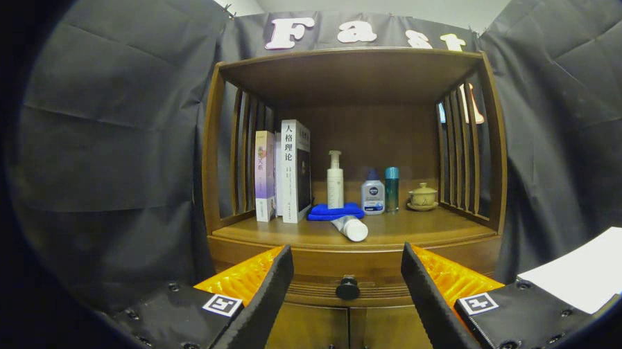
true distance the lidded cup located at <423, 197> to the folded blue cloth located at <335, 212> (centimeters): 23.5
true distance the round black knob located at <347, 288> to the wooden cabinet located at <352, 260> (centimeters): 5.6
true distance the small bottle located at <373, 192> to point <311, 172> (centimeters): 22.5
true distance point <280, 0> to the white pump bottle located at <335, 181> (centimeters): 198.2
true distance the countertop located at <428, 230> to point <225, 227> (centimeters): 41.6
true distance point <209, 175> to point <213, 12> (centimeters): 141.6
